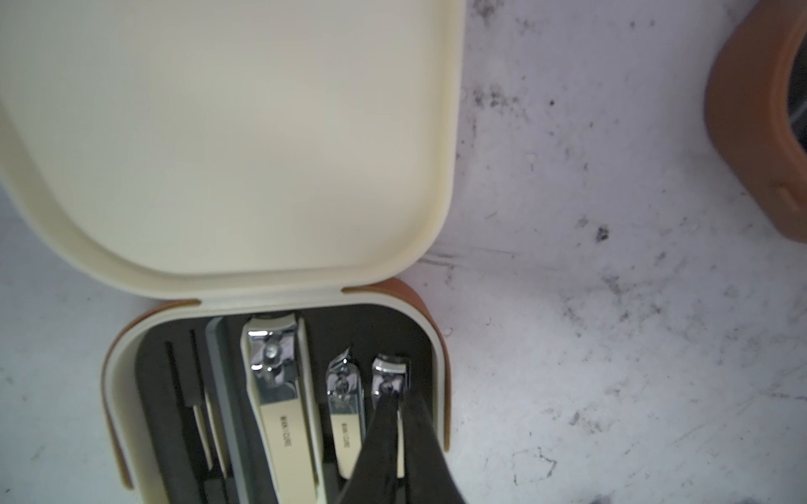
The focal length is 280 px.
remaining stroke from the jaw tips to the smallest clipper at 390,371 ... 0.008 m
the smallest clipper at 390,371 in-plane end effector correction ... Left by 0.003 m; up by 0.008 m
